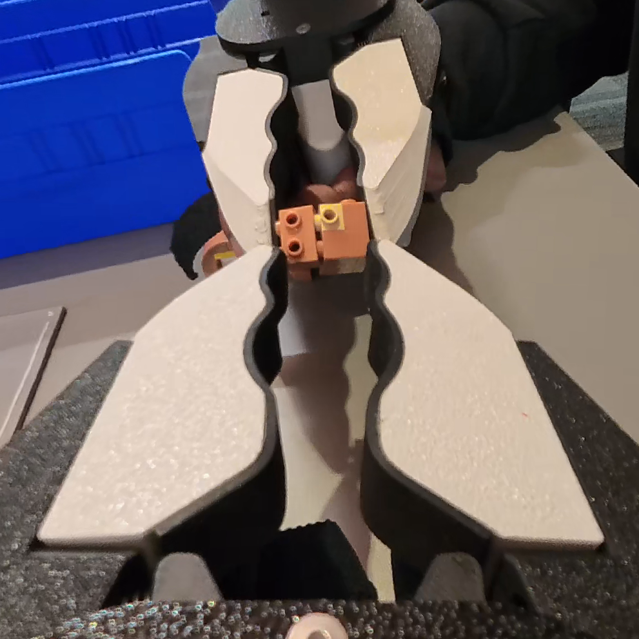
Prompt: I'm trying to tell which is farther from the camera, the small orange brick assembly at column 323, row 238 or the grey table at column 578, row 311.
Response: the grey table

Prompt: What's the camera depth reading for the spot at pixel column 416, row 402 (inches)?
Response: 3.2 in

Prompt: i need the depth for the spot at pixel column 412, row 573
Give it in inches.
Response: 6.6 in

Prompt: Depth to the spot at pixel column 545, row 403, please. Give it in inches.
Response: 3.2 in

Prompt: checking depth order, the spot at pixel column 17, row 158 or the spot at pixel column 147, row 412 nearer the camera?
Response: the spot at pixel column 147, row 412

